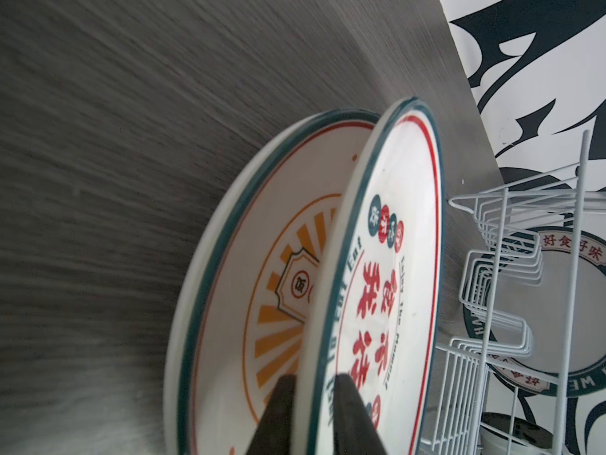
In this picture, how far from the camera is the orange sunburst at (272, 301)? Use millimeters.
=> About 130 millimeters
Camera-to-top plate at (397, 269) range? Use millimeters.
=> About 175 millimeters
Would you say the point at (263, 319) sits under 72 millimeters away from the camera? Yes or no?
=> No
Give the 3D distance separating the orange sunburst at (272, 301) and the top plate at (397, 269). Use millimeters.
=> About 83 millimeters
Estimate how far from the lens the point at (415, 301) is. Use millimeters.
=> About 204 millimeters
